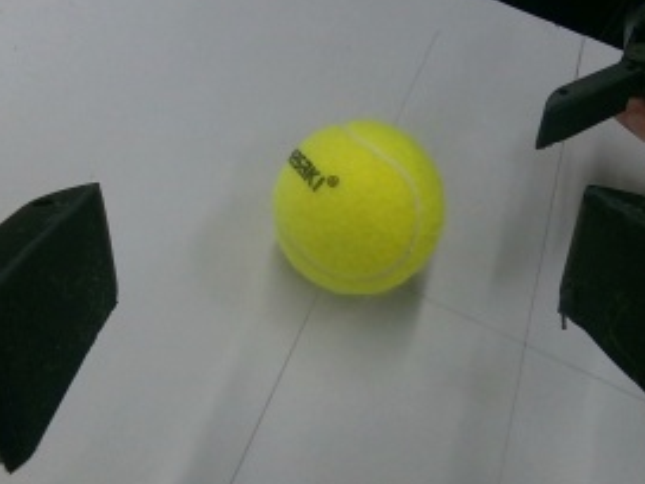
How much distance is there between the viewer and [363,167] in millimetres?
174

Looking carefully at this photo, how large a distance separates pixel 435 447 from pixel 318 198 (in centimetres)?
10.5

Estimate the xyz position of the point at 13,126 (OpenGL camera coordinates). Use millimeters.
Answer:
(-140, 52, -227)

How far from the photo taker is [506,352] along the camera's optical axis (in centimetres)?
22.4

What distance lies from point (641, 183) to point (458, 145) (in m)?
0.109

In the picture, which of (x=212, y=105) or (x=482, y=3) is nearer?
(x=212, y=105)

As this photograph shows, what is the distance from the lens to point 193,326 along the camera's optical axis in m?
0.199

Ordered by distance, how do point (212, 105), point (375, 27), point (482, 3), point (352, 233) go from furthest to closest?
point (482, 3)
point (375, 27)
point (212, 105)
point (352, 233)

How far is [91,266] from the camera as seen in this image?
0.086 m

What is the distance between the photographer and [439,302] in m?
0.230

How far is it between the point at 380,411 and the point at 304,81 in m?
0.179

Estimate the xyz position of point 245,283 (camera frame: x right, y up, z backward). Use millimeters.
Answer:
(-32, -17, -214)

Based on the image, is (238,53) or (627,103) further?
(238,53)

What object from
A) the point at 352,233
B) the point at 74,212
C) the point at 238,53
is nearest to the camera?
the point at 74,212

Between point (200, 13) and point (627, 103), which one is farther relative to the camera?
point (200, 13)

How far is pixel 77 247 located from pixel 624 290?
0.087 m

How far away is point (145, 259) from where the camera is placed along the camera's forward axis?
20.9 cm

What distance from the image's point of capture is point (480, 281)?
0.789 ft

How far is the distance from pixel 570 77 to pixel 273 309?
0.255 m

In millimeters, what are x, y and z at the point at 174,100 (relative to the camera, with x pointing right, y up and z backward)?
(-75, 71, -257)

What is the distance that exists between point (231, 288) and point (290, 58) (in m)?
0.148

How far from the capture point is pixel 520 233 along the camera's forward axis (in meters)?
0.261

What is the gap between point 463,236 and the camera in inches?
9.94
